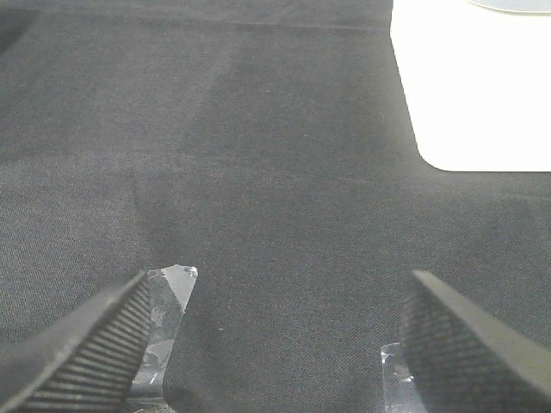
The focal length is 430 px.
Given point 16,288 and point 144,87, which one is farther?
point 144,87

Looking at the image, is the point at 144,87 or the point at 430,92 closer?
the point at 430,92

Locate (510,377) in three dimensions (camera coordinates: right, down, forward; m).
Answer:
(0.038, 0.030, 0.071)

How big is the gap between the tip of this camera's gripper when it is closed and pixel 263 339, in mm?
251

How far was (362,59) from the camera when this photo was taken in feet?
2.00

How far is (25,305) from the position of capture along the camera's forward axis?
38.1 centimetres

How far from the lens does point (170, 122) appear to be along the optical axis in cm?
53.6

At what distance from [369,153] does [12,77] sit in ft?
1.66

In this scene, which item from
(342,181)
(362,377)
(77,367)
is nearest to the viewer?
(77,367)

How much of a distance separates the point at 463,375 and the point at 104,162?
1.557 ft

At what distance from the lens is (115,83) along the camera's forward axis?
1.955ft

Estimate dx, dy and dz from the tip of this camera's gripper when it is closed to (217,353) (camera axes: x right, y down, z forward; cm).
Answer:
(-4.7, 9.9, 22.8)

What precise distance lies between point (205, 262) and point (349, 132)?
0.23m

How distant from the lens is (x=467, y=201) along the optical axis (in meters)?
0.44

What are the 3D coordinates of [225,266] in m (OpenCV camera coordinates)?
(-0.046, 0.069, 0.400)

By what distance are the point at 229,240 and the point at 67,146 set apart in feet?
0.80

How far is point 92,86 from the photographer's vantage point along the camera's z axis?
592 millimetres

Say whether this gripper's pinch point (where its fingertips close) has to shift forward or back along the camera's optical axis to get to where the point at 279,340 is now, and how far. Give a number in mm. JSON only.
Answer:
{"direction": "forward", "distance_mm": 233}

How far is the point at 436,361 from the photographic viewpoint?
99mm

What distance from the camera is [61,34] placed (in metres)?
0.68

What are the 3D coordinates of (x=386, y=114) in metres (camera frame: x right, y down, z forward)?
(0.136, -0.096, 0.531)

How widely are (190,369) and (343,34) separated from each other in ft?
1.70

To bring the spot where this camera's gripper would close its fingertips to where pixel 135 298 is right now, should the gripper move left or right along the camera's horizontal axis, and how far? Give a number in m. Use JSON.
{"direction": "left", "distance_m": 0.034}

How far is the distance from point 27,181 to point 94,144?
3.22 inches

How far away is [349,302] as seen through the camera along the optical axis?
0.37 metres

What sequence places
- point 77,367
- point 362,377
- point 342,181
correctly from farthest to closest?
point 342,181 → point 362,377 → point 77,367
